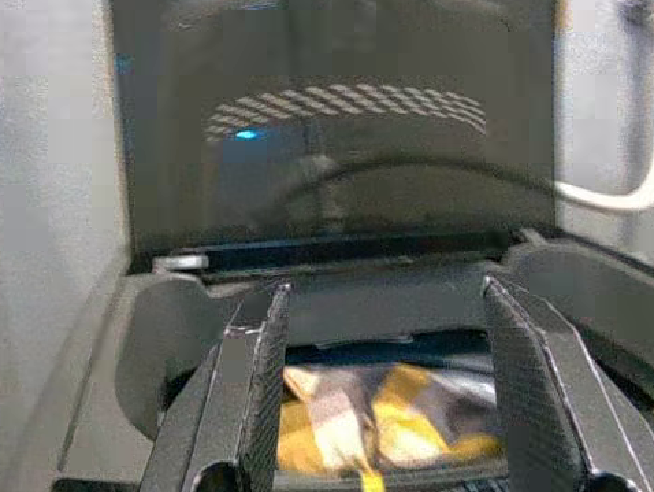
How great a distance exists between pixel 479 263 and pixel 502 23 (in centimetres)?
22.9

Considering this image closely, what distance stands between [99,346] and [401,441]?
26.8 cm

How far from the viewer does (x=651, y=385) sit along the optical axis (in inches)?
16.82

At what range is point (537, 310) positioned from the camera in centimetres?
9.1

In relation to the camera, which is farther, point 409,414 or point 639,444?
point 409,414

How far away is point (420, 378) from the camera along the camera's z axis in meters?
0.54

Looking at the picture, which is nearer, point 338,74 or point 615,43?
point 338,74

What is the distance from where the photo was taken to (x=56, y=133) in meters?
0.59

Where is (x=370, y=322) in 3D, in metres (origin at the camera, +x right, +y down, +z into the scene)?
(0.041, 0.071, 0.530)

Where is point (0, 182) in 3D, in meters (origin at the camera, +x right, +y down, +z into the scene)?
(-0.349, -0.067, 0.588)

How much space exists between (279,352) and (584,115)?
0.77 m

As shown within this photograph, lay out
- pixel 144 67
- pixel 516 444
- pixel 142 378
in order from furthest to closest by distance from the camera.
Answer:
pixel 144 67
pixel 142 378
pixel 516 444

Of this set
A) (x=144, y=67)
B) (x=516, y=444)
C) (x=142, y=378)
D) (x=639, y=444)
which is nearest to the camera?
(x=639, y=444)

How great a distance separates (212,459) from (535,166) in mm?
555

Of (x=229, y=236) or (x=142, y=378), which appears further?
(x=229, y=236)

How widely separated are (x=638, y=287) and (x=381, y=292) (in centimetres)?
21.2

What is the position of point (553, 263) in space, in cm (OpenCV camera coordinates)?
(21.4, 1.6, 53.1)

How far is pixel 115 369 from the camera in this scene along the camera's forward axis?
1.064ft

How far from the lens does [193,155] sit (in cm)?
48.7

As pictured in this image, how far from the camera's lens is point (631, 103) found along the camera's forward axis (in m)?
0.77

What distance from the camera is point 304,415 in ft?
1.42

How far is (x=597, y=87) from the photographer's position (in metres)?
0.75

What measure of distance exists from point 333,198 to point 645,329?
283 mm
